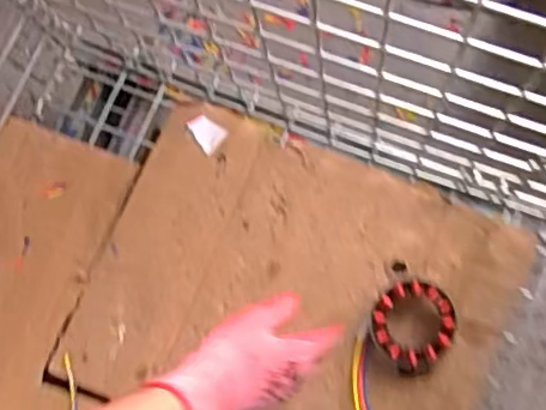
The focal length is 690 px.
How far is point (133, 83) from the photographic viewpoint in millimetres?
809

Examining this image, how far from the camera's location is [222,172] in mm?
775

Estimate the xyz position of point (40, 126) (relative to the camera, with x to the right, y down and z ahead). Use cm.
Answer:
(-25.4, -8.6, 79.7)

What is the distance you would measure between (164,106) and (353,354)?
345mm

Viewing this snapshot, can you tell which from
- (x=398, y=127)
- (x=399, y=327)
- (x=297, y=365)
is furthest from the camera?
(x=398, y=127)

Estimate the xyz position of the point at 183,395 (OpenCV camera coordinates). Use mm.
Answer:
(-53, 115, 430)

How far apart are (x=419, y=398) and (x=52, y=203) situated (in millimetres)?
444

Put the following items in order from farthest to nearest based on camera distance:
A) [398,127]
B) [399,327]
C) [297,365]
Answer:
1. [398,127]
2. [399,327]
3. [297,365]

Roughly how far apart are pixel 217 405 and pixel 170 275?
33.2 centimetres

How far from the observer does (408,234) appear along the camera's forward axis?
738 mm

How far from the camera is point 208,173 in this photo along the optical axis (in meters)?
0.775

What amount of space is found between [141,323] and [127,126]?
22.3cm

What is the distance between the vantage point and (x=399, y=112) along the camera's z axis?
2.893ft

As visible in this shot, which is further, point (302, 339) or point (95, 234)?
point (95, 234)

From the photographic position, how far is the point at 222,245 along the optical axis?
2.504 feet

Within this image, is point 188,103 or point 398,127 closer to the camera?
point 188,103

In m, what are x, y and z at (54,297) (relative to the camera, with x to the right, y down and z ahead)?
(-0.230, 0.099, 0.768)

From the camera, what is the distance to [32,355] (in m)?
0.763

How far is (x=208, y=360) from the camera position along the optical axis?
458 mm

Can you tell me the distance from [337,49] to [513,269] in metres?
0.353

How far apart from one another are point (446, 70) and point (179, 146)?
0.330m

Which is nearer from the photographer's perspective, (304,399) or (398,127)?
(304,399)

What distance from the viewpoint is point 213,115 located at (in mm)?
784
